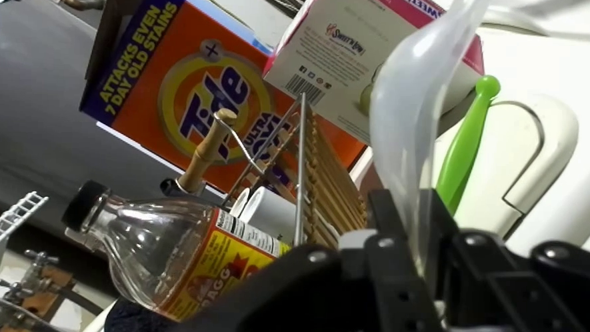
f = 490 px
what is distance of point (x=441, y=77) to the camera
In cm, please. 15.0 cm
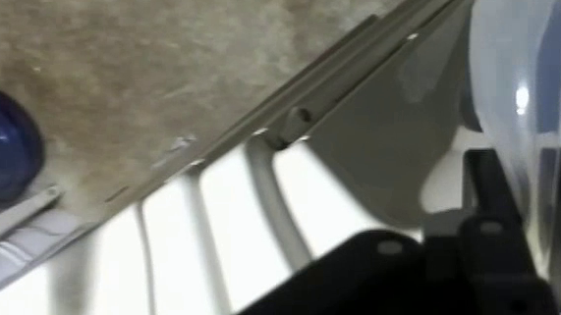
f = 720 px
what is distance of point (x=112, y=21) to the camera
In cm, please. 169.7 cm
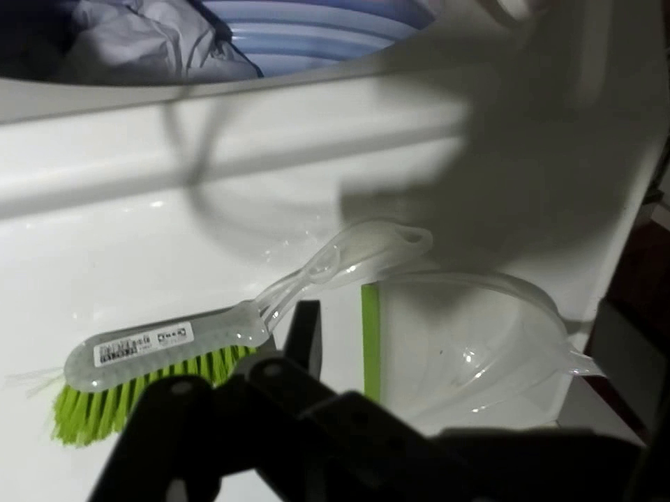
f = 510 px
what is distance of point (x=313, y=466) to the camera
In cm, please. 9.7 cm
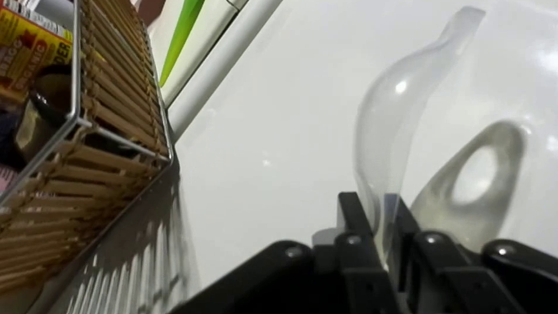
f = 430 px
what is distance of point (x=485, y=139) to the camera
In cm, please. 18.7 cm
